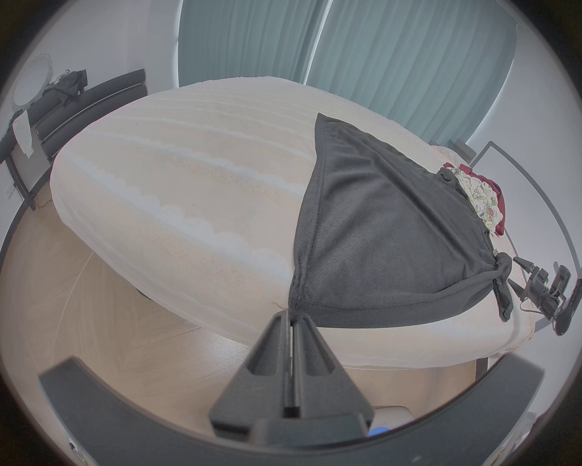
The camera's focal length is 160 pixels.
| pixel (251, 178) camera depth (centimetres) | 14.9 |
| 3D dist pixel (414, 175) to pixel (188, 113) (centimetres) | 45.1 |
| camera-to-pixel (168, 153) distance (centimetres) | 14.7 |
| closest to lens, pixel (188, 113) or pixel (239, 164) | pixel (239, 164) |
| farther of pixel (343, 251) and pixel (414, 175) | pixel (414, 175) |
